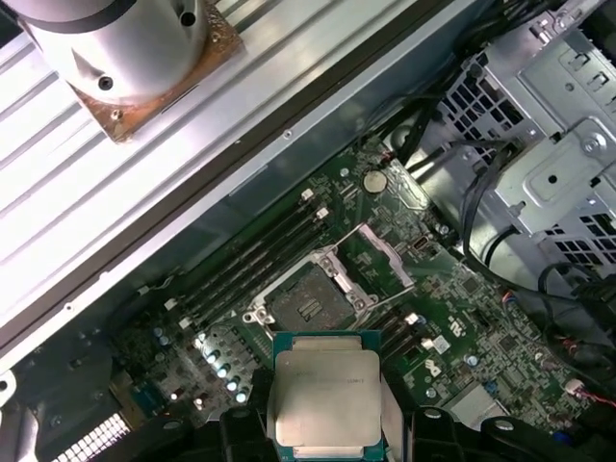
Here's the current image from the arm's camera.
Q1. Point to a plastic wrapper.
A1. I can't tell, because I don't see any plastic wrapper.

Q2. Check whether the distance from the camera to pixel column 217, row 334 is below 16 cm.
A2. No.

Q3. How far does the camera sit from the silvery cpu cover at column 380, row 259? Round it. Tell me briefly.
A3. That's 33 cm.

